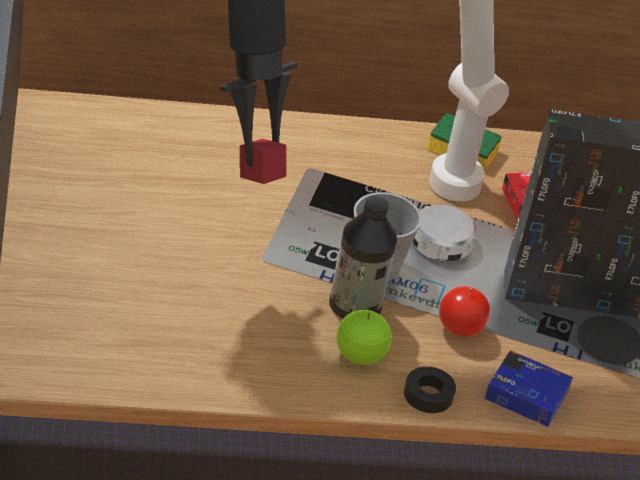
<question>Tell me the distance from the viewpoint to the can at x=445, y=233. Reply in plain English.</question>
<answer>I'd say 2.70 meters.</answer>
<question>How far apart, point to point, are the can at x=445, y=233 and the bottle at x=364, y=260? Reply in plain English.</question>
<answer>Estimated: 0.21 meters.</answer>
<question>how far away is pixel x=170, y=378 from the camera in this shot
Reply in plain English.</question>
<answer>2.47 meters, roughly.</answer>
